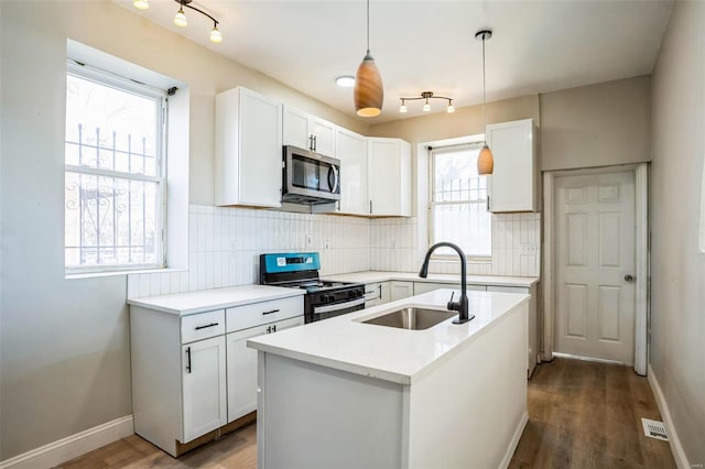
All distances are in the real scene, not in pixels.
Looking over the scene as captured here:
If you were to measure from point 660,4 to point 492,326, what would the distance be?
235 cm

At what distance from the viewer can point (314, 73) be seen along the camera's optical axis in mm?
3529

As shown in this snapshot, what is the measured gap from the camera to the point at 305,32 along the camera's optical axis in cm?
284

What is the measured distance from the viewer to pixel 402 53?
3145mm

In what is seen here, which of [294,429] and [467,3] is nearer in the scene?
[294,429]

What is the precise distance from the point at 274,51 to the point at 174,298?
203cm

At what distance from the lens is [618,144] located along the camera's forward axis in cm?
368

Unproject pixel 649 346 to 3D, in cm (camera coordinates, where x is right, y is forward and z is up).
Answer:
(271, 357, -102)

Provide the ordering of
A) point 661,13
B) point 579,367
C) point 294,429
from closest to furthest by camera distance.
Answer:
point 294,429, point 661,13, point 579,367

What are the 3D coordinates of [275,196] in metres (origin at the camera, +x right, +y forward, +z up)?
(-0.63, 3.22, 0.31)

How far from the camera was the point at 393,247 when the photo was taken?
4895 millimetres

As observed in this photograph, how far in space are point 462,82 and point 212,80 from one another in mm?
2243

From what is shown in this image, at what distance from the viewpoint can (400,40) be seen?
2941 mm

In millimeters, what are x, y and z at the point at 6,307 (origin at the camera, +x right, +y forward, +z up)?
(-1811, 2045, -383)

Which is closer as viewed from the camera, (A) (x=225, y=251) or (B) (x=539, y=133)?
(A) (x=225, y=251)

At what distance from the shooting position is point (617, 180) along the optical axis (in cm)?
387

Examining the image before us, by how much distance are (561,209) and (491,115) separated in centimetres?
125

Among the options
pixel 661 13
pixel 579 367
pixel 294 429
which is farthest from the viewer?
pixel 579 367

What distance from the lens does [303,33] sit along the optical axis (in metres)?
2.85

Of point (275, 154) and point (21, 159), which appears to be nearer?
point (21, 159)

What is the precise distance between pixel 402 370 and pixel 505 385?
131 centimetres

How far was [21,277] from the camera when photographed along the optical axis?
6.89 ft

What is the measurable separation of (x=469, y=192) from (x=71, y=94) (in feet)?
12.5
